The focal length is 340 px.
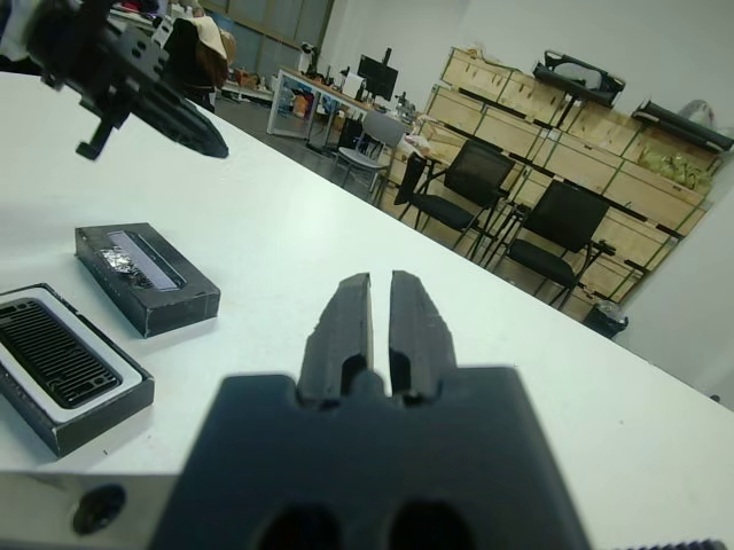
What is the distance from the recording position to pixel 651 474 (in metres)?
0.31

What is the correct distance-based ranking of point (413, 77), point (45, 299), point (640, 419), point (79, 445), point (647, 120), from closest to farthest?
point (79, 445), point (45, 299), point (640, 419), point (647, 120), point (413, 77)

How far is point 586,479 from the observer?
0.28 m

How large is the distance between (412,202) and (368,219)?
68.54 inches

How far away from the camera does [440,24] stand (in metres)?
3.35

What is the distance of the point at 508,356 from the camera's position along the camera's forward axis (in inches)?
15.29

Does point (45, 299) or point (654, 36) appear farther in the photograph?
point (654, 36)

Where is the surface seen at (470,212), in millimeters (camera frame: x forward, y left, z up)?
(2530, -685, 608)

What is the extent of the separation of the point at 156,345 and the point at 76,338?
4.7 cm

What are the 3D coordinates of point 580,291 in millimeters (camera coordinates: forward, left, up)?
(2440, -1451, 18)

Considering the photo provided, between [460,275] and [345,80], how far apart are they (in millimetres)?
3476

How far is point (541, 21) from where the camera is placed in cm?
259.9

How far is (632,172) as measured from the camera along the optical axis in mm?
2217

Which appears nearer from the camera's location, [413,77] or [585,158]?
[585,158]

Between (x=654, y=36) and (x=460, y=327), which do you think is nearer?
(x=460, y=327)

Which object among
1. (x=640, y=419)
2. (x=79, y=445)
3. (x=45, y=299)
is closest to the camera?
(x=79, y=445)

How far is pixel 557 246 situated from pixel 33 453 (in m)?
2.61

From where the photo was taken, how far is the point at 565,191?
2.23 metres

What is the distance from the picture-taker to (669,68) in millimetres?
2254

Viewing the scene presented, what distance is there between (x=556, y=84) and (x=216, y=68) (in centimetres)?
223.6

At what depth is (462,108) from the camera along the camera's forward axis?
2.78 meters

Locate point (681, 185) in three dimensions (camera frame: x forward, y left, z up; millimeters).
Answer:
(2121, -1922, 693)

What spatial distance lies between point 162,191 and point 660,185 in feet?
9.04
